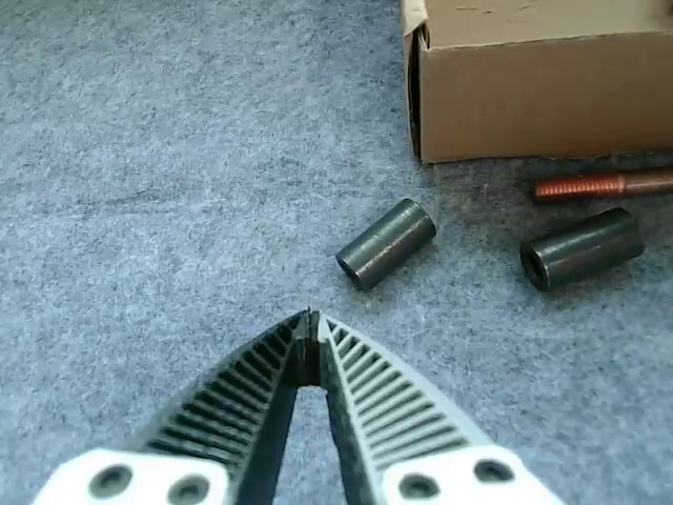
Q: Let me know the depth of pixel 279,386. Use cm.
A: Estimated at 10.1 centimetres.
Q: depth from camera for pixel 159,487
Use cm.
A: It's 6.8 centimetres away.
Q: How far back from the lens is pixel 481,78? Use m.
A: It's 0.141 metres away.
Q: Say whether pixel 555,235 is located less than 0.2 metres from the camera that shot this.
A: yes
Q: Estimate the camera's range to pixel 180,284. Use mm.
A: It's about 186 millimetres away.
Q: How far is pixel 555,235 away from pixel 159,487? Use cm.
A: Approximately 13.7 centimetres.
